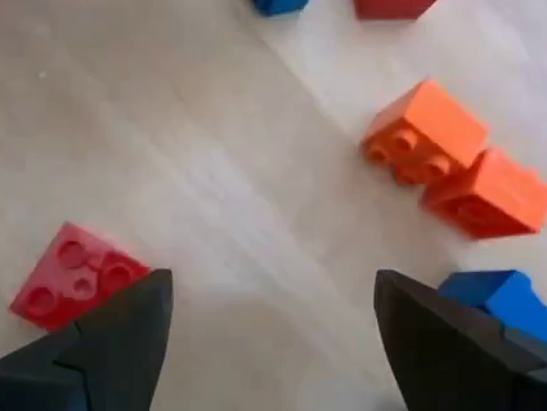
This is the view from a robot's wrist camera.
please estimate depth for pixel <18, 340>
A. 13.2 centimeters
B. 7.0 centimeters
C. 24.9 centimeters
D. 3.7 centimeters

A. 13.2 centimeters

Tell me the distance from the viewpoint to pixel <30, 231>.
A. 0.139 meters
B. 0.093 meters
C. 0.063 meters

A. 0.139 meters

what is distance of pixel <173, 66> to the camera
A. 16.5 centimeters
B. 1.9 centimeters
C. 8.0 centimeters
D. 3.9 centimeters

A. 16.5 centimeters

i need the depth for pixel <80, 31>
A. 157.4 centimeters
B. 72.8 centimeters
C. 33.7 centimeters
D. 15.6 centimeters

D. 15.6 centimeters

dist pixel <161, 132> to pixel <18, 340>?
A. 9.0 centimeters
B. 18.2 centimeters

A. 9.0 centimeters

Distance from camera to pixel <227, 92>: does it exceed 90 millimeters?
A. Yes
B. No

A. Yes

